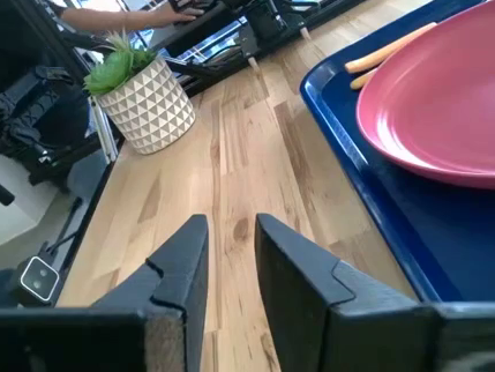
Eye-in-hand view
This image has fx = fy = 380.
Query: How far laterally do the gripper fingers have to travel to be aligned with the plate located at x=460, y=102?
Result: 217 mm right, more or less.
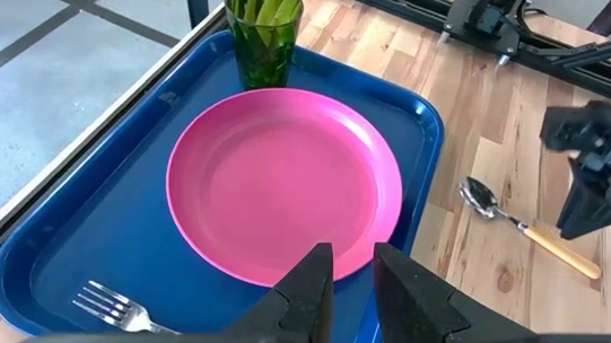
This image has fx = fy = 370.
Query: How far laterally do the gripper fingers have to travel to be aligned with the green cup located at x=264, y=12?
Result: 84 mm left, more or less.
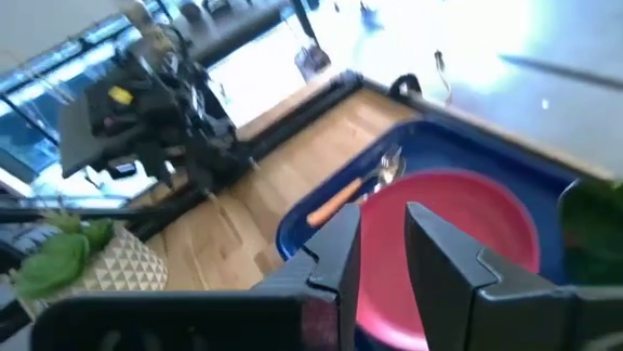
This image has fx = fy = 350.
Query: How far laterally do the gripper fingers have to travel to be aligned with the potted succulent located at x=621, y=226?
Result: 258 mm right, more or less.
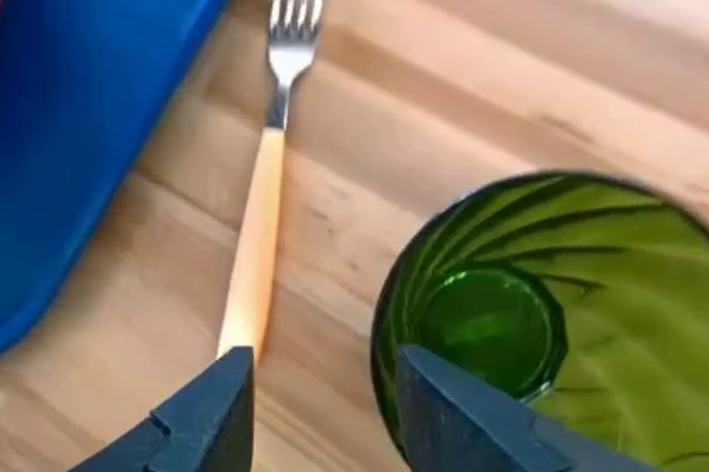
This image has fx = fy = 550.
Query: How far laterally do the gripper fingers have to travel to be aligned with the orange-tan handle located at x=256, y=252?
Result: 22 mm left, more or less.
